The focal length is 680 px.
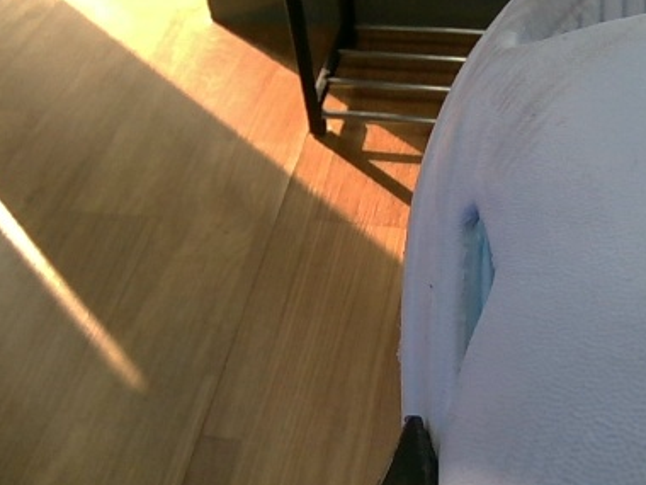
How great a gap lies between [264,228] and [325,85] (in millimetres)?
197

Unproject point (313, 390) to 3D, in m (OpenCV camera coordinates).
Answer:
(-0.008, 0.132, 0.599)

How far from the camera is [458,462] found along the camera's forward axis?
0.237 feet

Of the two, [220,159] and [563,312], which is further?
[220,159]

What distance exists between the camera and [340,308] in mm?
657

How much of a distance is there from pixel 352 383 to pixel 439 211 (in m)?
0.509

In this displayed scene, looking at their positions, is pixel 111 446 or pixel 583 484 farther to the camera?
pixel 111 446

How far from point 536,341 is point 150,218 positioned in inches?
28.79

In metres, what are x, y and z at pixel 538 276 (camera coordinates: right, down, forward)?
(0.023, 0.004, 0.070)

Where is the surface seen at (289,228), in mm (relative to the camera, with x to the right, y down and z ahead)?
(-34, -14, 732)

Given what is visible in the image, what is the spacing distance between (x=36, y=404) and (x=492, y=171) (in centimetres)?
63.0

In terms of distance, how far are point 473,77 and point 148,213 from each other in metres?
0.689

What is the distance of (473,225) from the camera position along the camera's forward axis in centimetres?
9.7

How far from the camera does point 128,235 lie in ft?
2.473

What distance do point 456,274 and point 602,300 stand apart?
0.034 metres

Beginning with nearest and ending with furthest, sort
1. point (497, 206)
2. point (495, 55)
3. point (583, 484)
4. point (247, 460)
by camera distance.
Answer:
point (583, 484)
point (497, 206)
point (495, 55)
point (247, 460)

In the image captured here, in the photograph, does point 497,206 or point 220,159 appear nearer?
point 497,206

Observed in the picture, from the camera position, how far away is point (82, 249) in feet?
2.459

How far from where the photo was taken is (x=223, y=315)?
66.7 cm

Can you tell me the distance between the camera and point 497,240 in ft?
0.262

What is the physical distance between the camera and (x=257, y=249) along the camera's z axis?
0.719 meters

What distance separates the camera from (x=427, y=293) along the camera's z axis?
0.336 feet

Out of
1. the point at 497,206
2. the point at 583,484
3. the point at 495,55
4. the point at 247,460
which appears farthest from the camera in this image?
the point at 247,460
